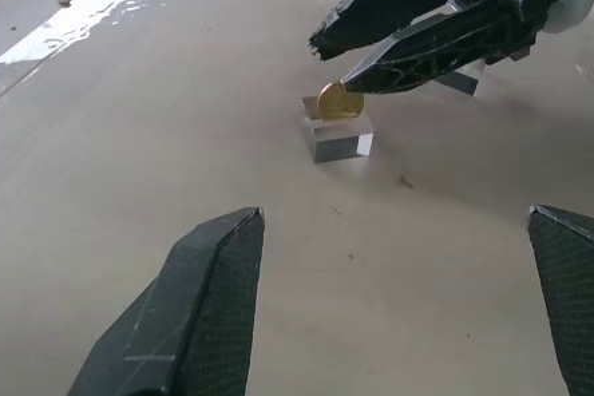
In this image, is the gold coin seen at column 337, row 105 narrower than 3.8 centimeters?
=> Yes.
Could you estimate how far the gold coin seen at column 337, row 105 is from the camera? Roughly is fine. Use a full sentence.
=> The distance from the camera to the gold coin seen at column 337, row 105 is 25 centimeters.
